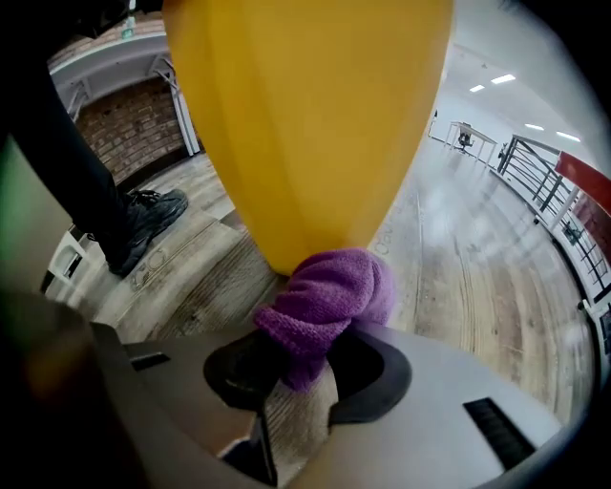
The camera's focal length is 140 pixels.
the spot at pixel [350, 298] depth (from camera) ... 7.9 centimetres
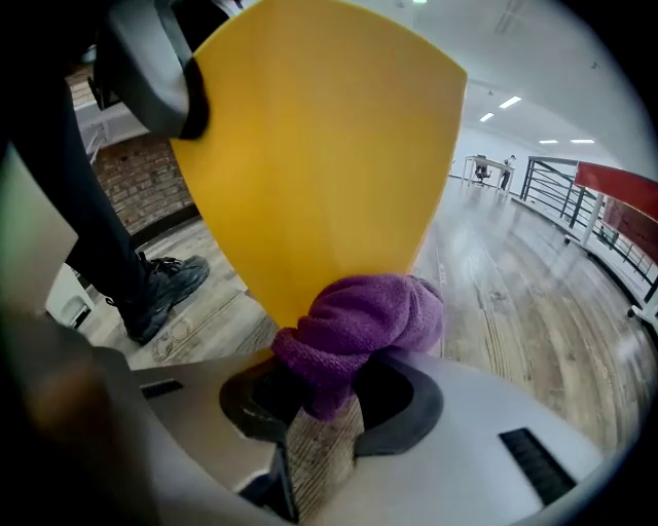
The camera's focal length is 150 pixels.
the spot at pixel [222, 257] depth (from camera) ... 44.6 centimetres
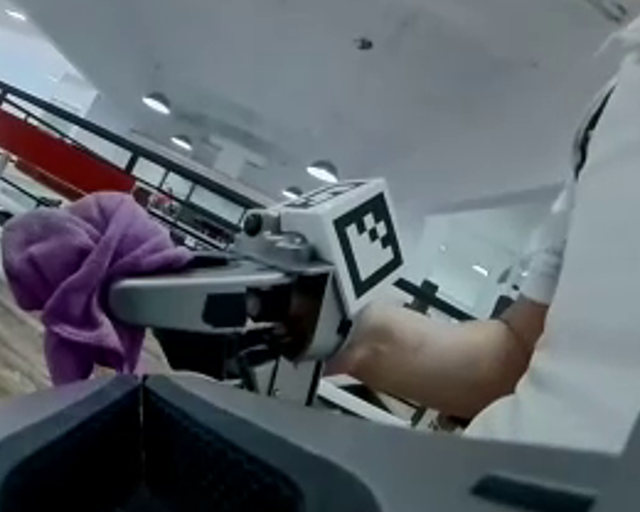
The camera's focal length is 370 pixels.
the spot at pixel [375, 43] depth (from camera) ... 375.5 centimetres
